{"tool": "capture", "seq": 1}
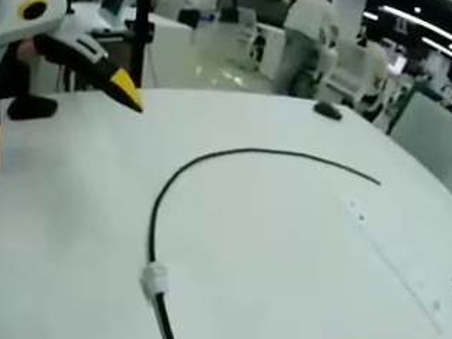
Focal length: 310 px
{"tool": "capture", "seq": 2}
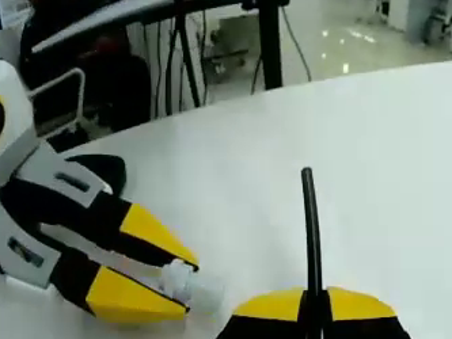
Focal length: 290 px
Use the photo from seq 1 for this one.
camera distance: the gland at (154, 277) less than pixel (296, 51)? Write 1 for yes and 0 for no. 1
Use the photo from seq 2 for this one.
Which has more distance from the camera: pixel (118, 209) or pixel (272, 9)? My answer is pixel (272, 9).
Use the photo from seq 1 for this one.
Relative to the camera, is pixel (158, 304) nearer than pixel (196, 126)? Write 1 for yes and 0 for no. 1
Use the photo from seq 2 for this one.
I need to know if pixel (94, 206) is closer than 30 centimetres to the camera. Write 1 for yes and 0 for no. 1
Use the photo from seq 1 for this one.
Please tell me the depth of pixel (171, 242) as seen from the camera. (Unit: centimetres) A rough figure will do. 33 centimetres, roughly.
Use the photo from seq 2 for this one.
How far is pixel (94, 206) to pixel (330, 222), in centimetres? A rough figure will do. It comes to 15 centimetres.
